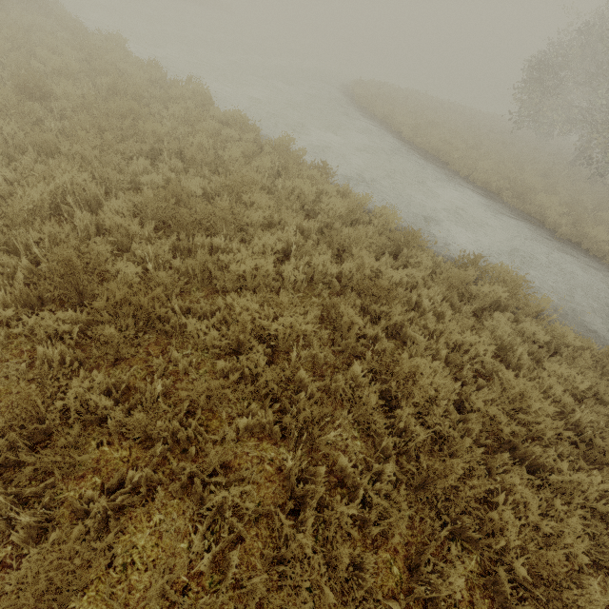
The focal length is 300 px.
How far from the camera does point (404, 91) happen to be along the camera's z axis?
2525cm

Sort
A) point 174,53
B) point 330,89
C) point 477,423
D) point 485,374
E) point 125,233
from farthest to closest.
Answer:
1. point 330,89
2. point 174,53
3. point 485,374
4. point 125,233
5. point 477,423

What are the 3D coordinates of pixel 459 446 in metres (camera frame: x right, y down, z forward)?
(1.70, 1.57, 3.35)

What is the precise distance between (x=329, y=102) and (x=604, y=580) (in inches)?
765

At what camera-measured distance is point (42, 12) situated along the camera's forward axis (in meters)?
11.8

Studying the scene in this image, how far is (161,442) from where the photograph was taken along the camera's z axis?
265cm

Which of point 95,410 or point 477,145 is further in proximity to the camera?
point 477,145

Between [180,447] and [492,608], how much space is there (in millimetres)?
3109

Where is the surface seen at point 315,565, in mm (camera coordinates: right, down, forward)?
(74, 1764, 2057)

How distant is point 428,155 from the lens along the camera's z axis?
45.2ft

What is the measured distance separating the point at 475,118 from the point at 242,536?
2923 centimetres

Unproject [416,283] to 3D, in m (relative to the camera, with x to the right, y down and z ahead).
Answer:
(2.12, -0.41, 5.77)

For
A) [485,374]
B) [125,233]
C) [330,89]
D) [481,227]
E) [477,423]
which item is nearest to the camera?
[477,423]

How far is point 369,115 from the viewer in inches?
654

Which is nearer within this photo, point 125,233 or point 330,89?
point 125,233

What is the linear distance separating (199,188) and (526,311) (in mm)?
6803

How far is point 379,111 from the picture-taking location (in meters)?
17.3

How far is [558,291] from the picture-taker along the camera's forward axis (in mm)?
7641

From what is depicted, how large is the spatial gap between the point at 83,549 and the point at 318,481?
1.74 metres

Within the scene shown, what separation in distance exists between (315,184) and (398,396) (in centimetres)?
507

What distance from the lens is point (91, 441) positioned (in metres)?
2.73

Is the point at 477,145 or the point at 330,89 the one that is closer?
the point at 477,145

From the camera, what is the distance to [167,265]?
424cm
